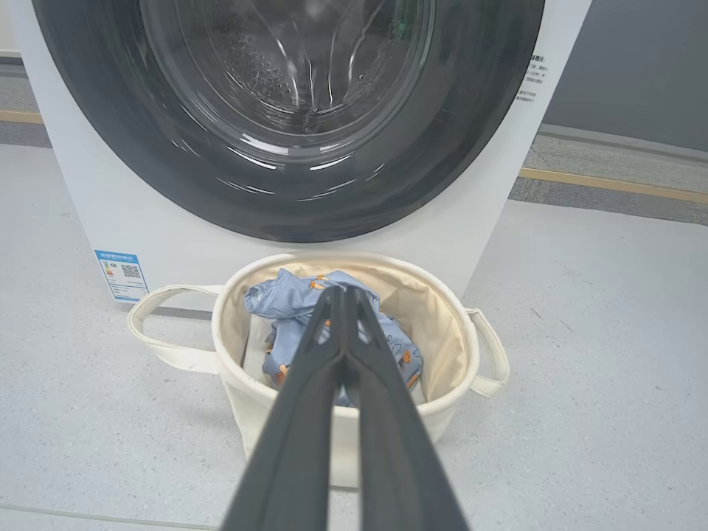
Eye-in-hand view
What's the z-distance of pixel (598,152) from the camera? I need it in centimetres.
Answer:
Roughly 147.0 cm from the viewpoint.
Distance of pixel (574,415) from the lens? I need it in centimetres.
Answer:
That's 64.4 cm.
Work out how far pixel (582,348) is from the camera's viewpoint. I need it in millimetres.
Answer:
That's 788 mm.
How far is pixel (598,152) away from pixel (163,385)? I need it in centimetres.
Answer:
Looks like 172.6 cm.
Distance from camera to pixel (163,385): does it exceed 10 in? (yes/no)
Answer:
Yes
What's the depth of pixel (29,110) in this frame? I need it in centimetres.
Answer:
That's 121.6 cm.
